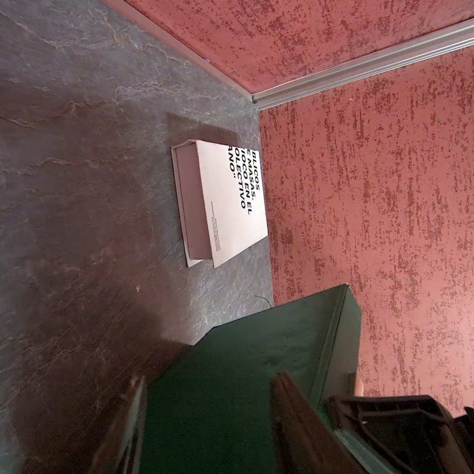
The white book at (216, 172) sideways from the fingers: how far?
Right: 13 millimetres
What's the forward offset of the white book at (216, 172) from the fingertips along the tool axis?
306 millimetres
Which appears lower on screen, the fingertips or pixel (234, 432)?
Pixel (234, 432)
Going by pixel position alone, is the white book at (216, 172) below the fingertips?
No
